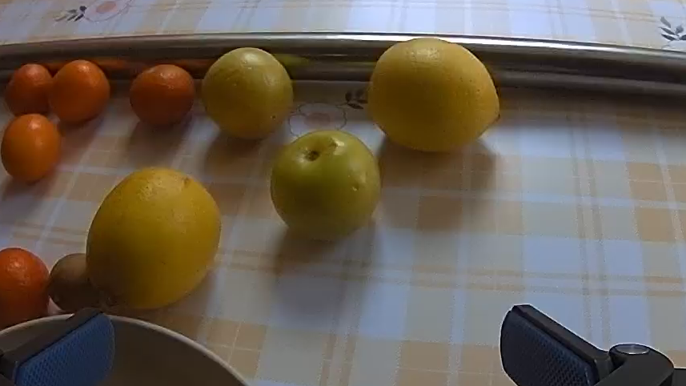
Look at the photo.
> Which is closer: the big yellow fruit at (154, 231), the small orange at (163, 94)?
The big yellow fruit
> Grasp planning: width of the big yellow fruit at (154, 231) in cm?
5.2 centimeters
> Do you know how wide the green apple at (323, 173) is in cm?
4.6 centimeters
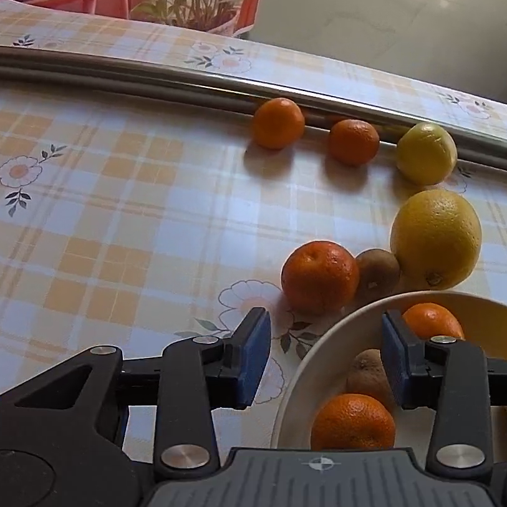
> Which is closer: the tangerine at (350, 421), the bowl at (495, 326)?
The tangerine
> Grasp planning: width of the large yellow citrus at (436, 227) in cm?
5.2 centimeters
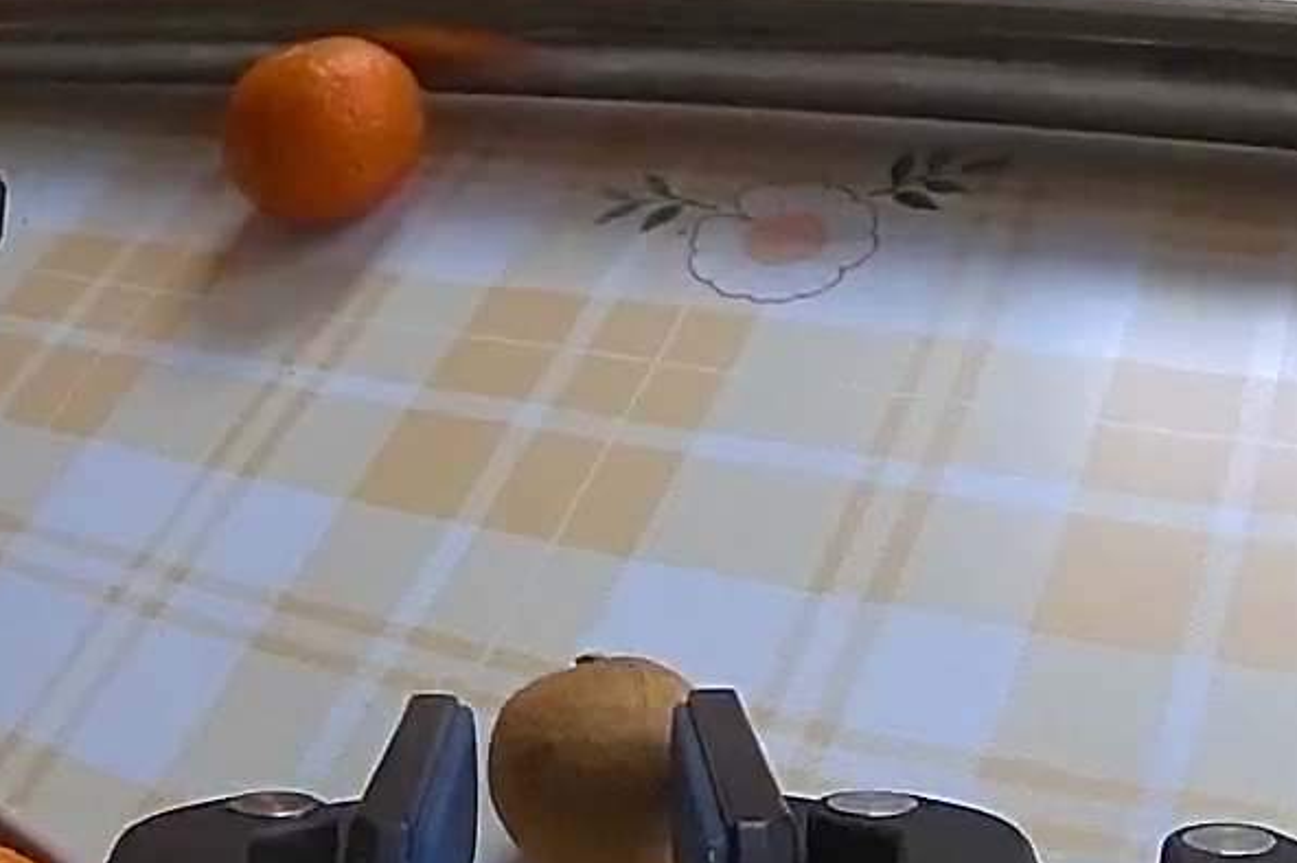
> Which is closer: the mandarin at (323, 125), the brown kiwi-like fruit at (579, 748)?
The brown kiwi-like fruit
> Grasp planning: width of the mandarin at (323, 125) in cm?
3.8 centimeters
